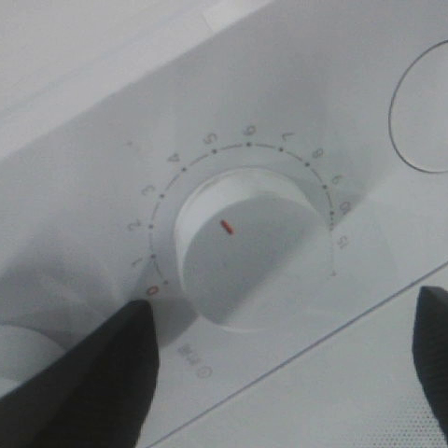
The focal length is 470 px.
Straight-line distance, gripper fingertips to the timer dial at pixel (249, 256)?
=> 2.5 centimeters
